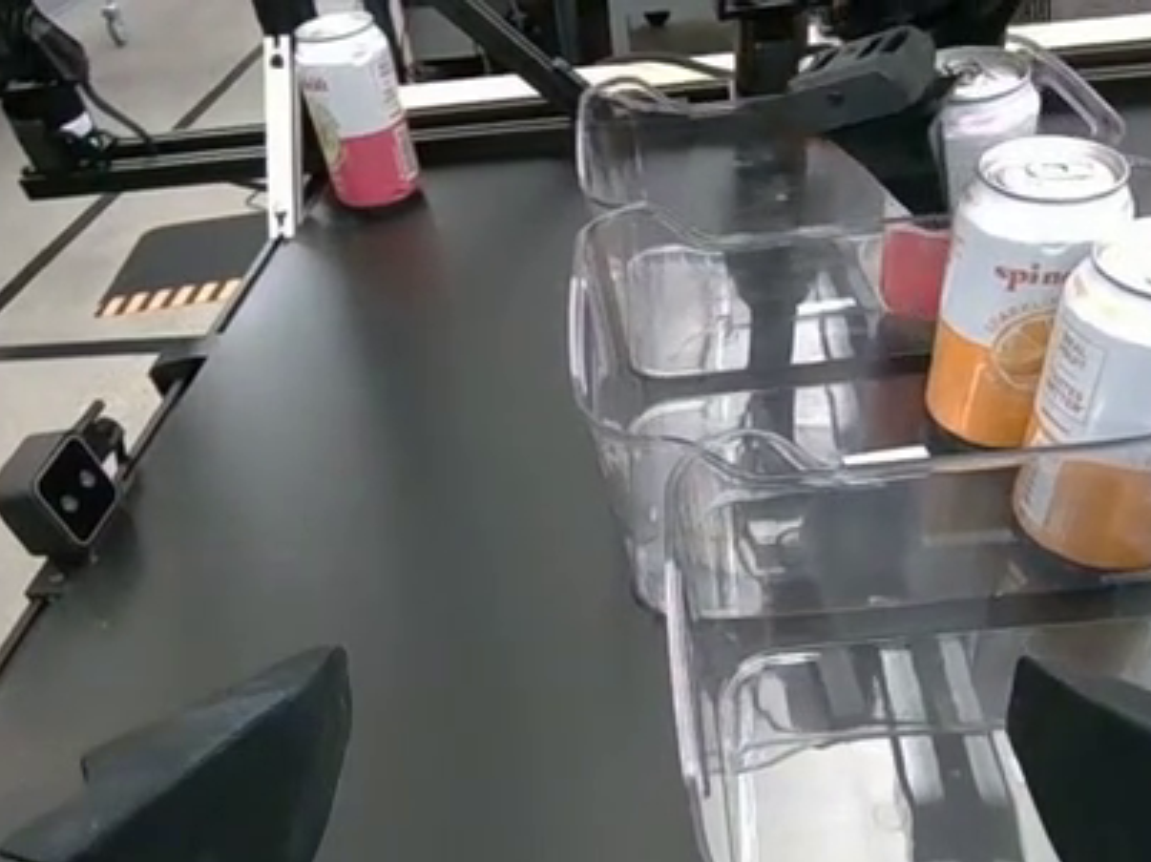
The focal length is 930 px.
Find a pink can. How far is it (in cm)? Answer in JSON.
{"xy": [342, 44], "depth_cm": 64.9}
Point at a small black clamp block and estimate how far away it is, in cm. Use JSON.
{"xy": [55, 488], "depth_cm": 43.7}
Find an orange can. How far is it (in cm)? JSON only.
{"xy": [1046, 201], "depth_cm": 34.6}
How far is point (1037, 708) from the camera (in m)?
0.101
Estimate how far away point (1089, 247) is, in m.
0.342
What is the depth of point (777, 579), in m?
0.377
